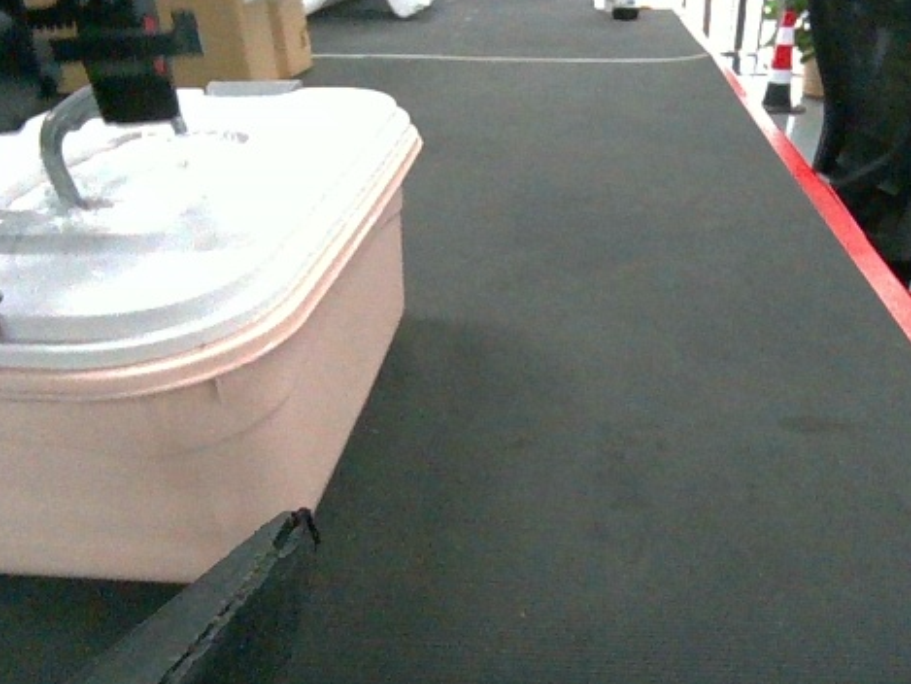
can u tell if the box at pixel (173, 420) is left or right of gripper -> left
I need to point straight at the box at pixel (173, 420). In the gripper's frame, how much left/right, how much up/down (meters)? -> 0.154 m to the left and 0.096 m down
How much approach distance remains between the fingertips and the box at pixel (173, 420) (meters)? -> around 0.163 m
